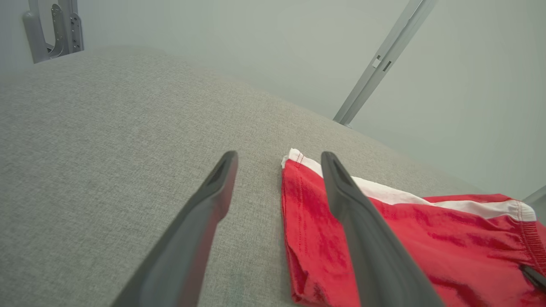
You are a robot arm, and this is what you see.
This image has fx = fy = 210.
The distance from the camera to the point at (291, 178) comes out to 234 millimetres.
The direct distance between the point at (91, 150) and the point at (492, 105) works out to 1102 millimetres.
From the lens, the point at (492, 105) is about 709 millimetres away.
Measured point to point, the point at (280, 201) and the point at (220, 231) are 71 millimetres apart.
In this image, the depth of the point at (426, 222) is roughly 253 millimetres.
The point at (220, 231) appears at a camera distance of 178 millimetres.
